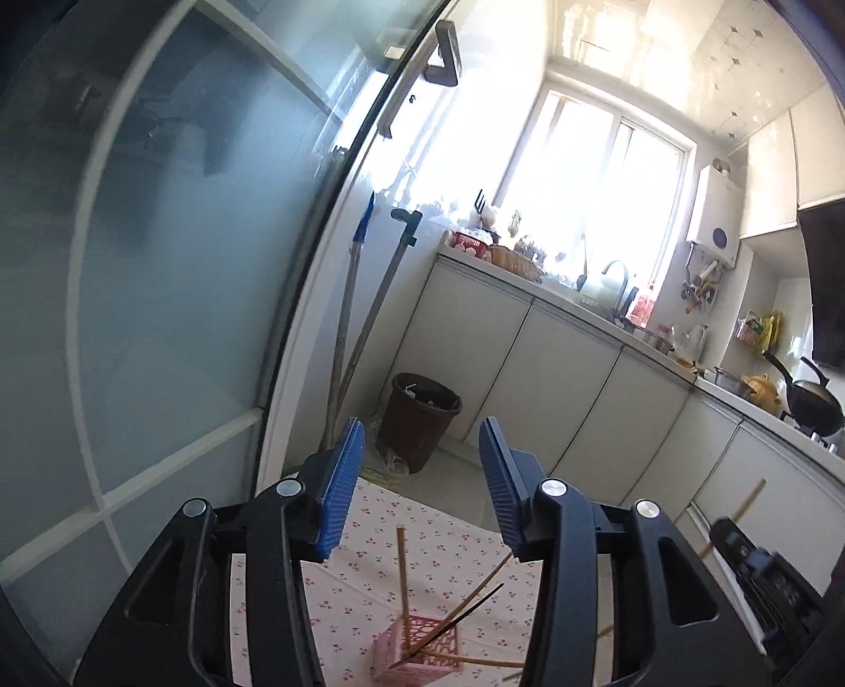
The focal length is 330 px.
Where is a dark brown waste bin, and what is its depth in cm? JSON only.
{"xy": [415, 420], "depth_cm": 103.9}
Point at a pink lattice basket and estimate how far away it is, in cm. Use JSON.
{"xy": [421, 625], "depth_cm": 27.6}
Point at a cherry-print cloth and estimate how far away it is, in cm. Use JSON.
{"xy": [353, 592], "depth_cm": 35.9}
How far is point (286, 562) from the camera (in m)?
0.053
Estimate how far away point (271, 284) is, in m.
0.320
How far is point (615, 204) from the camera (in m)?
1.566
